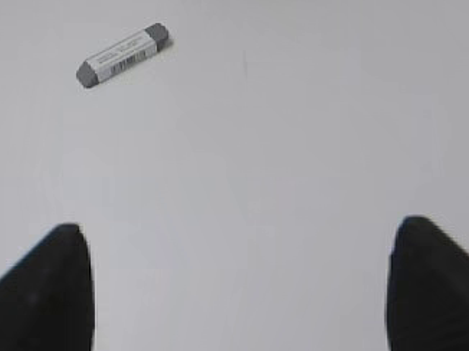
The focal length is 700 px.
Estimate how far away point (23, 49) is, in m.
0.463
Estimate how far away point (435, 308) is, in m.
0.097
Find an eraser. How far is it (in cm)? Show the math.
Location: (147, 42)
Endpoints: (78, 79), (167, 32)
Size in pixels = √((167 - 78)² + (79 - 32)²) = 101 px
True size ≈ 6.4 cm
Distance from the camera = focal length × true size / size in pixels = 700 × 6.4 / 101 = 44.4 cm
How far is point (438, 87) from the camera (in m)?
0.434
